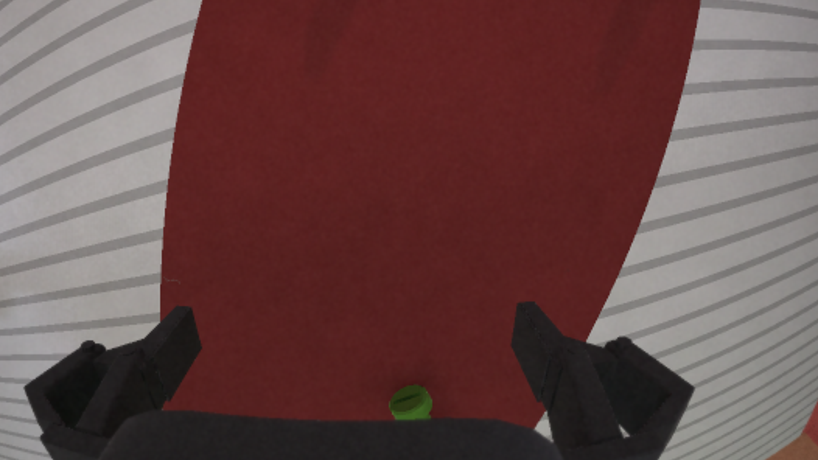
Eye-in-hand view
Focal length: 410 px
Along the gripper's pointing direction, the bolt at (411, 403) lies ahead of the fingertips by 0.029 metres.
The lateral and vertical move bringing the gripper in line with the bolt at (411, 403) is 0.023 metres to the right and 0.058 metres down.
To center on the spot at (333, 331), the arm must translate left.
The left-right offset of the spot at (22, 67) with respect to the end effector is 0.165 metres to the left.
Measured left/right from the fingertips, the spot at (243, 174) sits 0.044 metres to the left.
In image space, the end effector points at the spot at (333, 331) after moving down.
